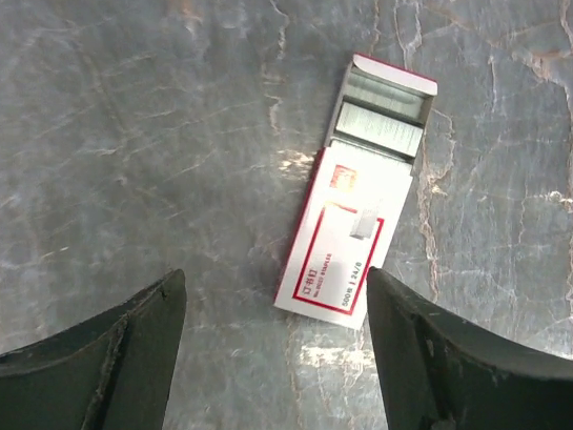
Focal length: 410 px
Please tell me the depth of pixel x=78, y=377 as seen from the camera. Answer in cm. Roughly is fine. Number only. -> 7
Estimate depth: pixel x=87, y=354. Answer in cm. Roughly is fine. Number only. -> 7
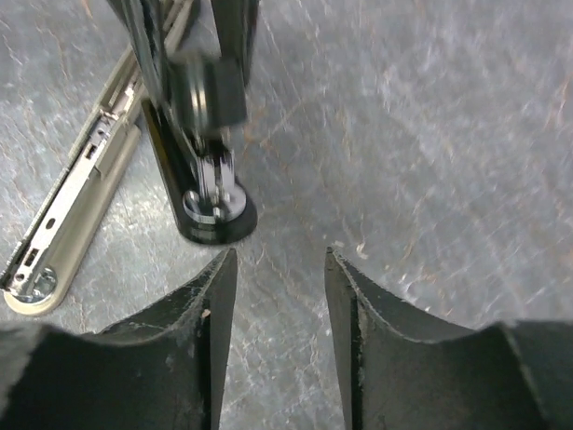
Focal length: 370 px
Please tell me the depth of pixel x=525, y=45 as seen from the camera. Answer in cm. Roughly is fine. Number only. -> 37
Estimate depth: pixel x=36, y=83. Answer in cm. Roughly is fine. Number only. -> 28
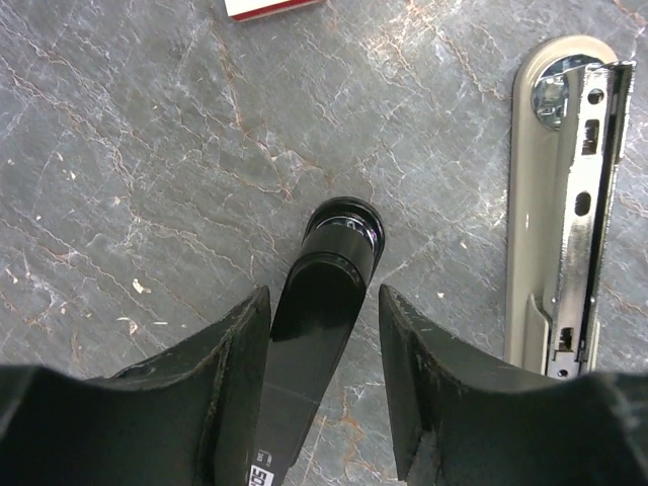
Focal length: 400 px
Please tell me the depth of pixel x=91, y=76 as seen from the camera. Answer in cm. Roughly is fine. Number only. -> 18
Estimate depth: pixel x=536, y=195. Answer in cm. Roughly is fine. Number only. -> 16
